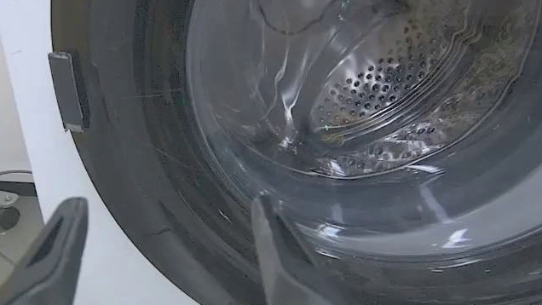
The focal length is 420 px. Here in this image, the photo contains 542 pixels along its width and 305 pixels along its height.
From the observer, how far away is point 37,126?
335 mm

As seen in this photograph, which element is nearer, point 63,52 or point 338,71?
point 63,52

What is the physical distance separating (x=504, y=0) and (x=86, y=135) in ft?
1.090

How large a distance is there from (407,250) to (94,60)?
0.325 m

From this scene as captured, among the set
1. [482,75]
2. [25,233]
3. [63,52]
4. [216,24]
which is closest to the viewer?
[63,52]

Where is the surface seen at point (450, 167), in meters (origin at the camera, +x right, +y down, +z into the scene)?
(0.157, 0.015, 0.411)

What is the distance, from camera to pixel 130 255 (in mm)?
401

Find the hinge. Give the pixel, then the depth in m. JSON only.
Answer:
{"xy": [68, 88], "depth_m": 0.278}

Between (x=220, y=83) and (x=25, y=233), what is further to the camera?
(x=25, y=233)

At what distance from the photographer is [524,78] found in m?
0.386

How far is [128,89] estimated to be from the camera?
30.8 centimetres

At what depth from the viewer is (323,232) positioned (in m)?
0.409

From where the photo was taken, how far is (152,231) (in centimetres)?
35.0

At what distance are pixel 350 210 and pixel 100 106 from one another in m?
0.248

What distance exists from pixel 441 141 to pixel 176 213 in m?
0.244

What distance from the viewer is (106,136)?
31.0 cm

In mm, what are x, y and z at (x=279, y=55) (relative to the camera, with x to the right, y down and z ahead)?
(5, -81, 367)

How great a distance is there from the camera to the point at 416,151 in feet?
1.353
